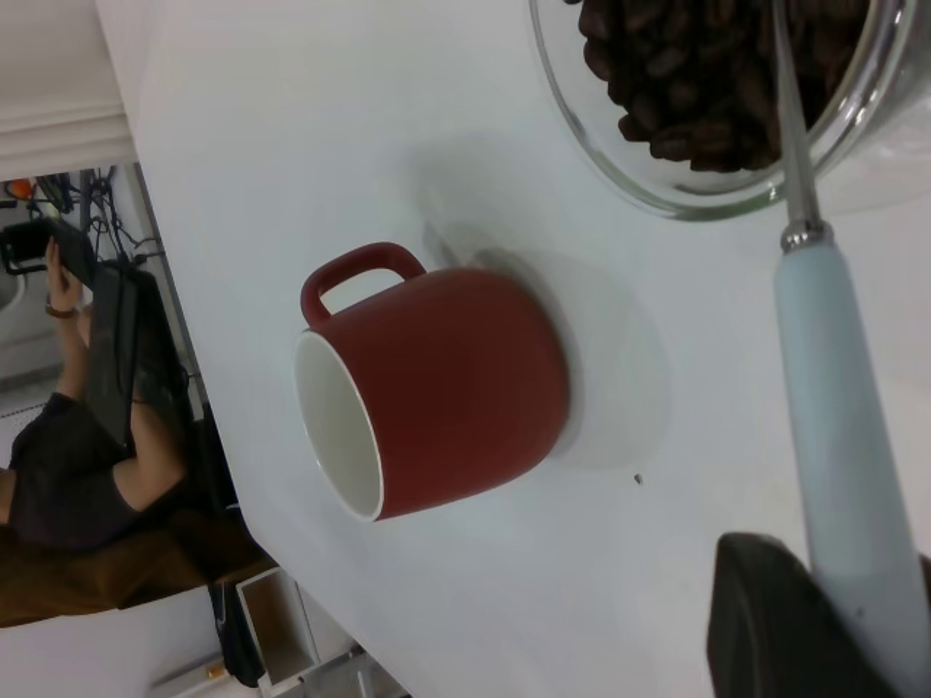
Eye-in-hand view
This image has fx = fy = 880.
- If the pale blue handle were moved slightly leftward in the frame, would it get farther from the red cup in the image?
- No
- If the photo is rotated 90 degrees clockwise, which ends up farther left: the red cup or the pale blue handle?
- The pale blue handle
- In a horizontally flipped copy of this photo, which side would the pale blue handle be on compared with the red cup, left or right?
- Left
- If the true camera distance of the red cup were mistakenly recorded as the distance of the pale blue handle, would the recorded value for the pale blue handle be too high or too low?
- Too high
